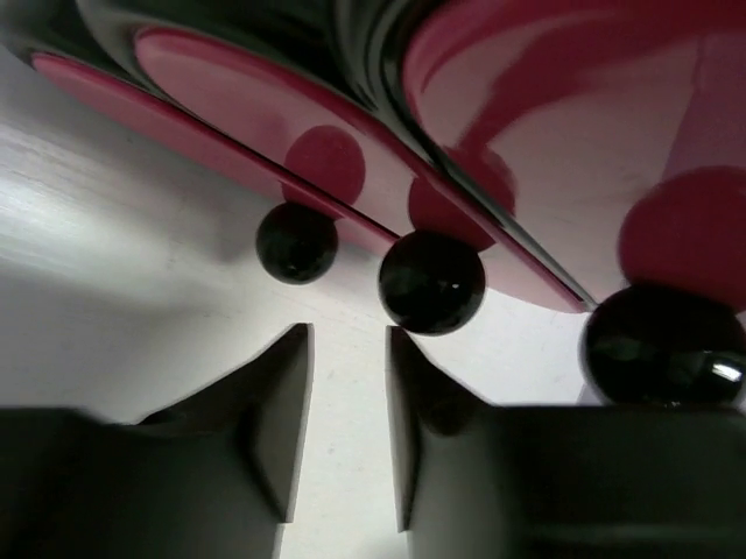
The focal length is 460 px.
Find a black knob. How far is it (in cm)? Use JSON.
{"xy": [433, 283], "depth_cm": 12.0}
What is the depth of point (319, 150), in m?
0.092
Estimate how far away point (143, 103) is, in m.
0.098
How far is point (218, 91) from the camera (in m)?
0.076
